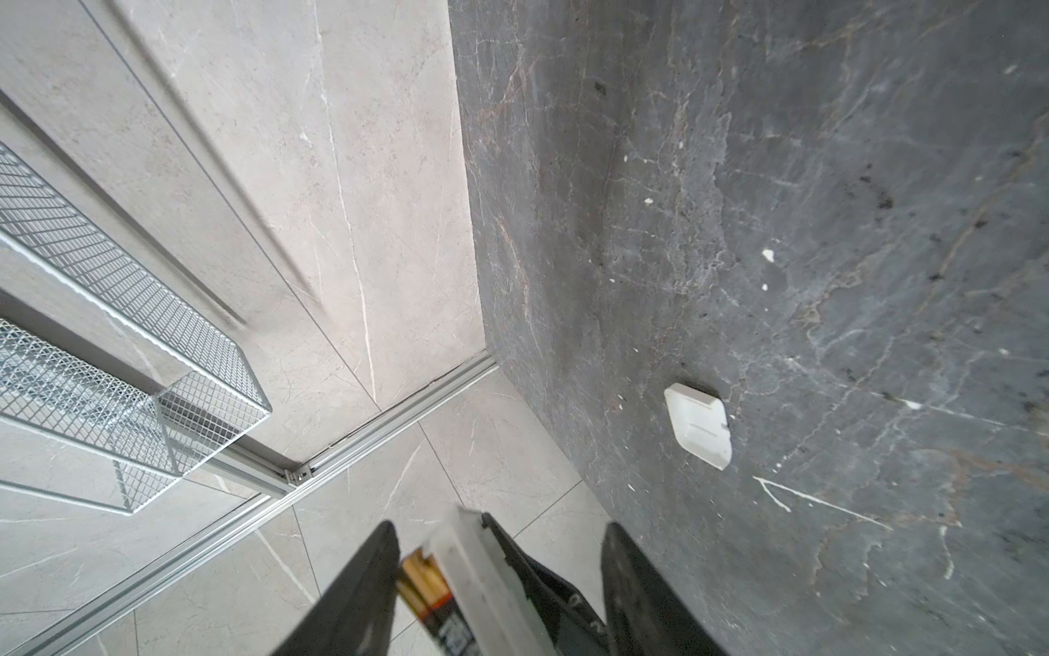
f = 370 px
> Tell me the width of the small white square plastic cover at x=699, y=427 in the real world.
Around 1.6 in, I'd say.
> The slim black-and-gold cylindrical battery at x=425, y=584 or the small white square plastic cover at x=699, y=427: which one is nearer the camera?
The slim black-and-gold cylindrical battery is nearer.
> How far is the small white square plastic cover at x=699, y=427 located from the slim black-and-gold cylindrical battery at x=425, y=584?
Roughly 9.4 in.
